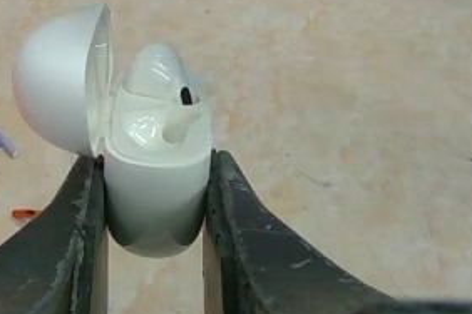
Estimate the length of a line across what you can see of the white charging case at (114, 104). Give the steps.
Physical span ≈ 4.7 cm
Edges: (51, 20), (202, 220)
Span in the image = √((202 − 51)² + (220 − 20)²) = 251 px
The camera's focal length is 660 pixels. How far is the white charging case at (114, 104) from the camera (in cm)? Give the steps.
Distance from the camera = focal length × physical span ÷ span in the image = 660 × 4.7 ÷ 251 = 12.4 cm
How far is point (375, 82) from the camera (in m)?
0.574
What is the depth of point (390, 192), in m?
0.473
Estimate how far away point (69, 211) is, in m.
0.107
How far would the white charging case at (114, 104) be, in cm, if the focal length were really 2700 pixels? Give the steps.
Distance from the camera = focal length × physical span ÷ span in the image = 2700 × 4.7 ÷ 251 = 50.6 cm
